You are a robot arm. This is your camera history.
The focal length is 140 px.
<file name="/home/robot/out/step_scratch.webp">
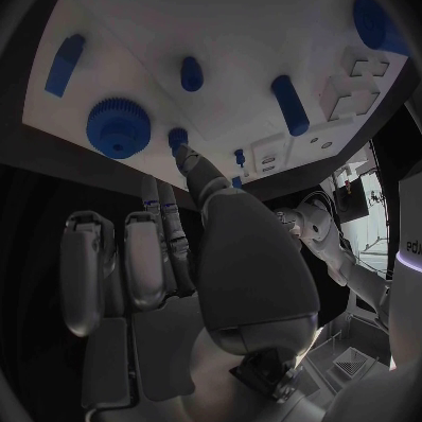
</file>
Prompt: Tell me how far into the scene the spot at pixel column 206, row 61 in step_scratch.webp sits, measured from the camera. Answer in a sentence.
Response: The camera is separated from the spot at pixel column 206, row 61 in step_scratch.webp by 69 mm.

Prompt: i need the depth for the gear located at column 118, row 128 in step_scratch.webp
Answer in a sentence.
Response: The range from the camera to the gear located at column 118, row 128 in step_scratch.webp is 93 mm.

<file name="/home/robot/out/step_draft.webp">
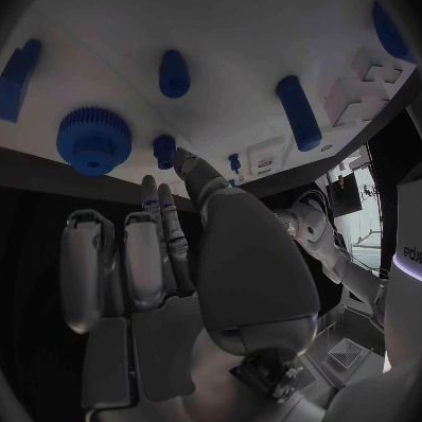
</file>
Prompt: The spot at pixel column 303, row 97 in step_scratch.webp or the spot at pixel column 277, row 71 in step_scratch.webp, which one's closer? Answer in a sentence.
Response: The spot at pixel column 277, row 71 in step_scratch.webp and the spot at pixel column 303, row 97 in step_scratch.webp differ in depth, and the closer of them is the spot at pixel column 277, row 71 in step_scratch.webp.

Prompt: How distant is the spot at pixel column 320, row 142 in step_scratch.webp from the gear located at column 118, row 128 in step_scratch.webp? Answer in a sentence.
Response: The Euclidean distance from the gear located at column 118, row 128 in step_scratch.webp to the spot at pixel column 320, row 142 in step_scratch.webp measures 290 mm.

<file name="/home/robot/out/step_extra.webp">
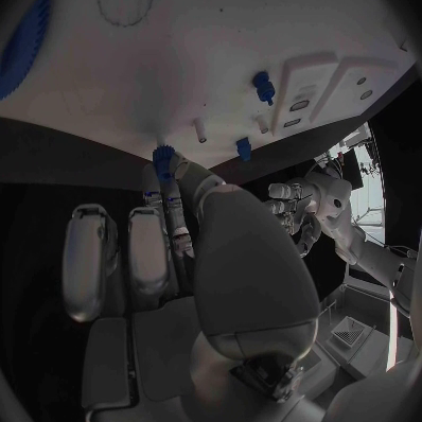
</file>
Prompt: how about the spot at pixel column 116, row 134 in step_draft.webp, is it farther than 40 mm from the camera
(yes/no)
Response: yes

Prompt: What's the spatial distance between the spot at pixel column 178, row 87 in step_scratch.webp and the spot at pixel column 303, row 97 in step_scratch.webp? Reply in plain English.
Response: Straight-line distance, the spot at pixel column 178, row 87 in step_scratch.webp to the spot at pixel column 303, row 97 in step_scratch.webp: 131 mm.

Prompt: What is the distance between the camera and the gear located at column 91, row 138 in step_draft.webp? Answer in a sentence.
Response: From where the picture was taken, the gear located at column 91, row 138 in step_draft.webp is about 70 mm away.

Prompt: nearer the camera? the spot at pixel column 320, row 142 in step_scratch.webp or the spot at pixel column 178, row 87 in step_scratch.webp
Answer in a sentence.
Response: Of the spot at pixel column 320, row 142 in step_scratch.webp and the spot at pixel column 178, row 87 in step_scratch.webp, nearest the camera position is the spot at pixel column 178, row 87 in step_scratch.webp.

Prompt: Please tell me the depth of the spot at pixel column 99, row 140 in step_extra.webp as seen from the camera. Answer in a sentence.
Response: The range from the camera to the spot at pixel column 99, row 140 in step_extra.webp is 90 mm.

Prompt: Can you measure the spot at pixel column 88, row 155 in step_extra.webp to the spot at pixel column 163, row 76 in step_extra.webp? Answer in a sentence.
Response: The spot at pixel column 88, row 155 in step_extra.webp and the spot at pixel column 163, row 76 in step_extra.webp are 95 mm apart.

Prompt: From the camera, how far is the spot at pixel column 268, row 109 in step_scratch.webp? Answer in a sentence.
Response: The distance between the lens and the spot at pixel column 268, row 109 in step_scratch.webp is 115 mm.

